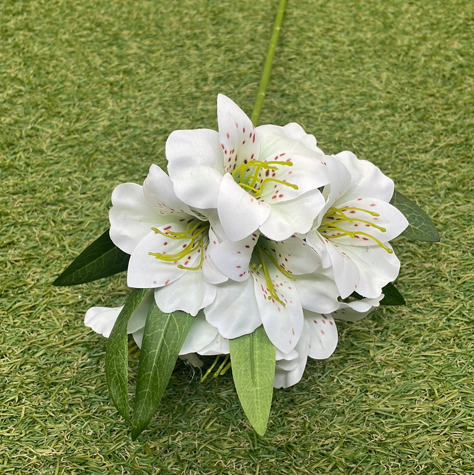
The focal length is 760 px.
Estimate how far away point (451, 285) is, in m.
0.51
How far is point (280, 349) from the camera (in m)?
0.39
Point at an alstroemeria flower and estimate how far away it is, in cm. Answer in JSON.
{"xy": [249, 174], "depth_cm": 39.8}
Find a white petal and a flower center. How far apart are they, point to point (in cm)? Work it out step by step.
White petal: pixel (364, 222), depth ≈ 40.4 cm
Flower center: pixel (341, 217), depth ≈ 40.4 cm
Difference in the image plane ≈ 1.3 cm
Depth difference = 40.4 - 40.4 = 0.0 cm
Straight-line distance = √(difference in the image plane² + depth difference²) = √(1.3² + 0.0²) = 1.3 cm
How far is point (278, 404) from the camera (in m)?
0.46
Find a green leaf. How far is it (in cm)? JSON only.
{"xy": [157, 361], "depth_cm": 39.1}
